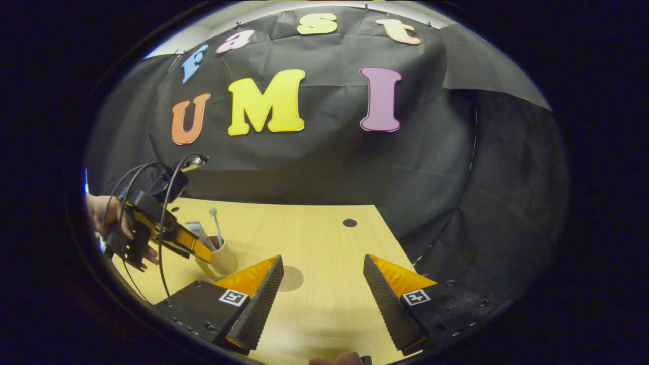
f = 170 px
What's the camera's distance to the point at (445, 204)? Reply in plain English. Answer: I'd estimate 23.5 inches.
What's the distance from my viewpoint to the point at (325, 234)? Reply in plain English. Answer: Looks like 20.1 inches.
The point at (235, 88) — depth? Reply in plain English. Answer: I'd say 19.0 inches.
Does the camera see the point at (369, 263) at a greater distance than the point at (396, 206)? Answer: no
